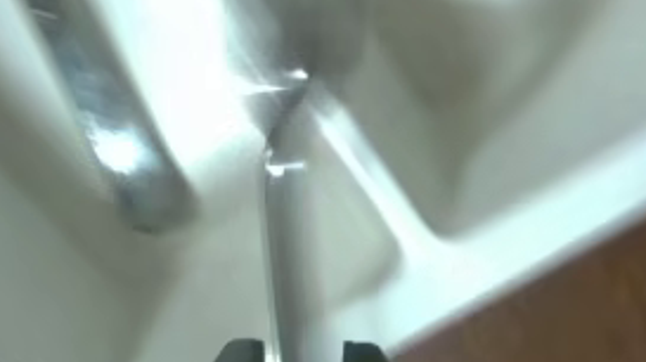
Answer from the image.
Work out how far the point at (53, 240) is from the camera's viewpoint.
Roughly 21.4 cm.
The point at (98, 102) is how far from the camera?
Roughly 20.0 cm.
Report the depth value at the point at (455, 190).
18.6 cm from the camera.
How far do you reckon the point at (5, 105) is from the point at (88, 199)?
Just about 3.5 cm.
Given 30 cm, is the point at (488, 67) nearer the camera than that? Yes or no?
Yes.
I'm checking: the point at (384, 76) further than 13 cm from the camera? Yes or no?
Yes.
